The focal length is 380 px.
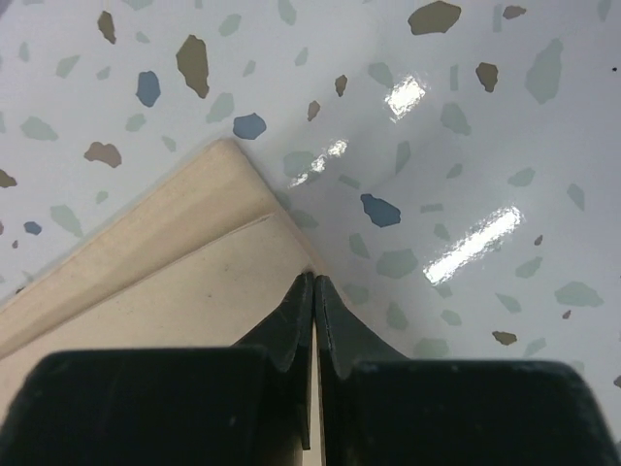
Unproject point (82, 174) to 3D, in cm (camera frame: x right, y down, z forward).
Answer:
(-12.2, -3.4, 19.6)

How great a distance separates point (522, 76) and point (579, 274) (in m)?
0.097

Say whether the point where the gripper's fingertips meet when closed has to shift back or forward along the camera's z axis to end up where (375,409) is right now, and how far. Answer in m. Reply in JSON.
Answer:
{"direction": "back", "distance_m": 0.118}

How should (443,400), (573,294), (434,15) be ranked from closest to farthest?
(443,400), (434,15), (573,294)

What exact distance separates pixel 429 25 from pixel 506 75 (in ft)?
0.130

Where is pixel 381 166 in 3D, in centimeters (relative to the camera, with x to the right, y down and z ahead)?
(3.0, -3.4, 17.9)

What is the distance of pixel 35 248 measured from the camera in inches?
8.24

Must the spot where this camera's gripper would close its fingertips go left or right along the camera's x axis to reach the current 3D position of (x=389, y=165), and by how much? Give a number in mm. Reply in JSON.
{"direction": "right", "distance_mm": 35}

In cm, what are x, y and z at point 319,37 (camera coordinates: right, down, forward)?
(0.1, -8.9, 16.8)

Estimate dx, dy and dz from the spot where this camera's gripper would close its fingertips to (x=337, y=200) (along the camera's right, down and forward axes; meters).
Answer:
(0.011, -0.037, 0.036)

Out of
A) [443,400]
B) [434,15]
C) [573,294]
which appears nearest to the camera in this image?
[443,400]

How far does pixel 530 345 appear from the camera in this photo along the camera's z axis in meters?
0.194

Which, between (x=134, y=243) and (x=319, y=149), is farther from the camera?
(x=134, y=243)

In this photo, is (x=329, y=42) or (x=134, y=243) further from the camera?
(x=134, y=243)

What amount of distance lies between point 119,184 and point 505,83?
0.624 ft

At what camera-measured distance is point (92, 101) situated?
186 mm

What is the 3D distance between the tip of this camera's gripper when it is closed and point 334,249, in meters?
0.045

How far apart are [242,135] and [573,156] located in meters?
0.152

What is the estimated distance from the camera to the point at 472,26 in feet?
0.530

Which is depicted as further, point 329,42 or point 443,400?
point 329,42

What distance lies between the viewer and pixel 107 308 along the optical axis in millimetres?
212

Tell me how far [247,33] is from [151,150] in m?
0.073

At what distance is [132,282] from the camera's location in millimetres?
207

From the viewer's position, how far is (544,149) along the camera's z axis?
170 mm

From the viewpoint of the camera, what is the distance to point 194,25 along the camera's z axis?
17.2cm

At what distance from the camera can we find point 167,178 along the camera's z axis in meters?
0.191
